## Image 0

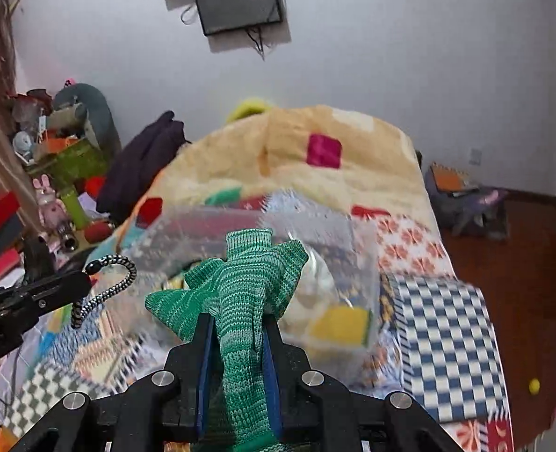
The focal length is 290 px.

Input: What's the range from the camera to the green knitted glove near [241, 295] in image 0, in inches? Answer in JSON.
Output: {"value_in": 4.4}
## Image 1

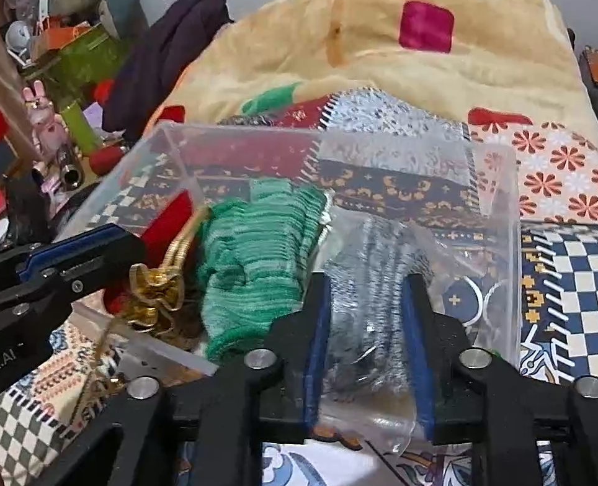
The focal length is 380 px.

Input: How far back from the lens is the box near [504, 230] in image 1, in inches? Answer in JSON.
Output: {"value_in": 6.3}
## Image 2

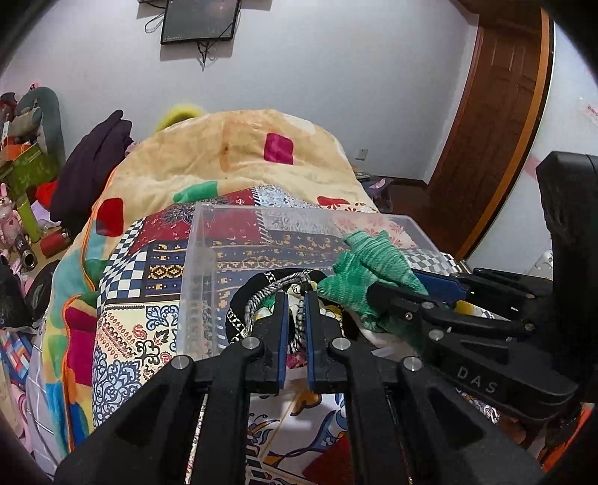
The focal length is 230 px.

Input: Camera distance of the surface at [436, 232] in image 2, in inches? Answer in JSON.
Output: {"value_in": 60.4}
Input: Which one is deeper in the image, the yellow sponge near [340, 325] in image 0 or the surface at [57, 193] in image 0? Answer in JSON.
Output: {"value": "surface at [57, 193] in image 0"}
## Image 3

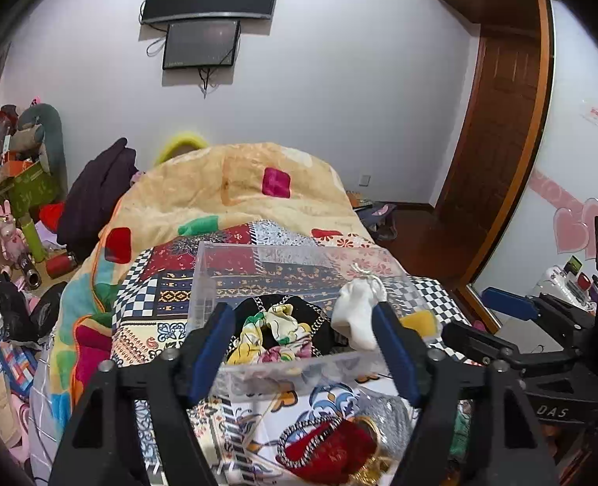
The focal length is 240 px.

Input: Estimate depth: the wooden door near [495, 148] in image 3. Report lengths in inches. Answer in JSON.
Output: {"value_in": 51.0}
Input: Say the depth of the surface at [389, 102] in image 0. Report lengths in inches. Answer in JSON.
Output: {"value_in": 52.5}
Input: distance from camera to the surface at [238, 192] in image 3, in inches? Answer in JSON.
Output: {"value_in": 24.7}
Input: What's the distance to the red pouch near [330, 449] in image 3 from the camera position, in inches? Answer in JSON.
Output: {"value_in": 5.7}
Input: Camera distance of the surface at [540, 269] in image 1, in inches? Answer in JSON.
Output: {"value_in": 8.4}
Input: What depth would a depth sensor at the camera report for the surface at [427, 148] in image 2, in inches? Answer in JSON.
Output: {"value_in": 70.9}
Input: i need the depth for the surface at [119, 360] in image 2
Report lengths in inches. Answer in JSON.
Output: {"value_in": 5.2}
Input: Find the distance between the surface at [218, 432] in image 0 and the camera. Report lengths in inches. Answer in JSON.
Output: {"value_in": 3.1}
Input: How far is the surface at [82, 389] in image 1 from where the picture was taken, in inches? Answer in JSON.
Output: {"value_in": 9.0}
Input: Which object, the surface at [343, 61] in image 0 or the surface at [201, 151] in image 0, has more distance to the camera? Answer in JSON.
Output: {"value": "surface at [343, 61] in image 0"}
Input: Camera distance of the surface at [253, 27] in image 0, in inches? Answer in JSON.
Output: {"value_in": 47.1}
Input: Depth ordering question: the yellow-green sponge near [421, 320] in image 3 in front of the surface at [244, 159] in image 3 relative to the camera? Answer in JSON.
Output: {"value": true}
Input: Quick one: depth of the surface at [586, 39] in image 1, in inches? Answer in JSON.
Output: {"value_in": 39.6}
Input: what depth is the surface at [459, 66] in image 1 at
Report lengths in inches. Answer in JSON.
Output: {"value_in": 18.2}
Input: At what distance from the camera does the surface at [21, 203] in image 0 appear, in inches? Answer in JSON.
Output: {"value_in": 50.1}
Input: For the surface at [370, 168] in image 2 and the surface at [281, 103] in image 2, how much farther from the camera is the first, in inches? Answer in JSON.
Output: {"value_in": 22.1}
